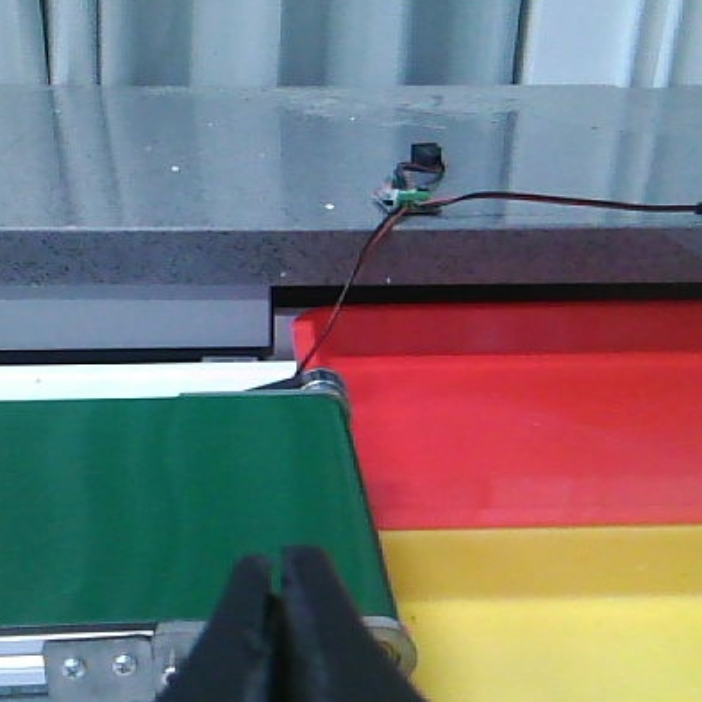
Aiming the tool tip at the yellow tray seen at (635, 668) without moving forward requires 138 mm to the right and 156 mm down.
Only counting the approach direction, the red tray seen at (563, 427) is forward of the fingertip plane by 382 mm.
Measured along the approach axis, the fingertips are short of the yellow tray seen at (635, 668) by 188 mm.
Projected onto the approach axis, the distance from the fingertips to the green belt seen at (9, 509) comes to 190 mm.
